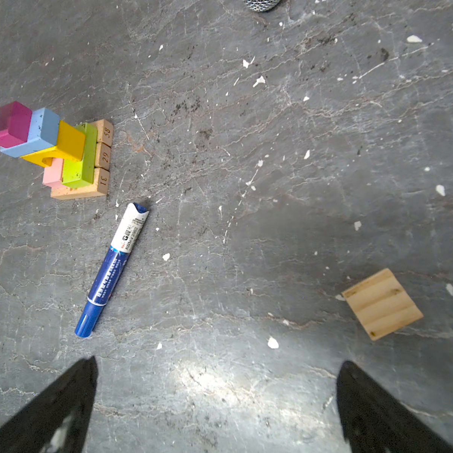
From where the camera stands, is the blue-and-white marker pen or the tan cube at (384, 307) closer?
the tan cube
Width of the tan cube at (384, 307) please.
0.030 m
